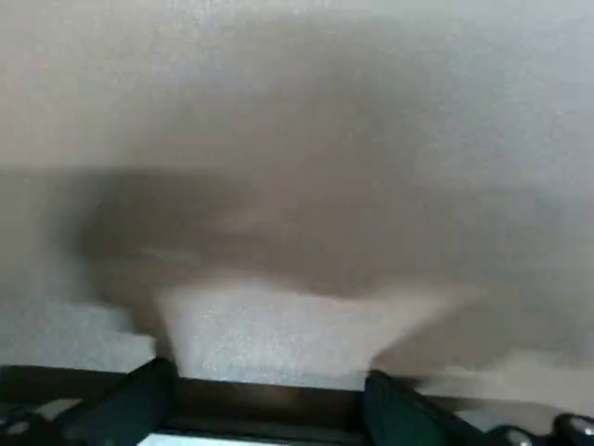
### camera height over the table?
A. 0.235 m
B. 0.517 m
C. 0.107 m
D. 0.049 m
C. 0.107 m

